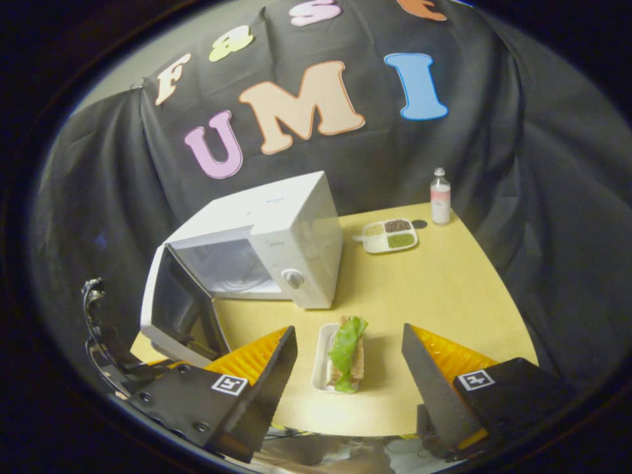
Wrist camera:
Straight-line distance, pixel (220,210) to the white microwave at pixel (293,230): 323 mm.
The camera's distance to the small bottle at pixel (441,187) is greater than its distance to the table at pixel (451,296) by 139 mm.
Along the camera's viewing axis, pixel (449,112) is 455 mm out.
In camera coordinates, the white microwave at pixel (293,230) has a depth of 342 mm.
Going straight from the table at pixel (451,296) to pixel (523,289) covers 625 mm.
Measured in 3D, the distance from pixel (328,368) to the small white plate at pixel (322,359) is 25 mm.
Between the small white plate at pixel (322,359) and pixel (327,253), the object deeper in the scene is pixel (327,253).
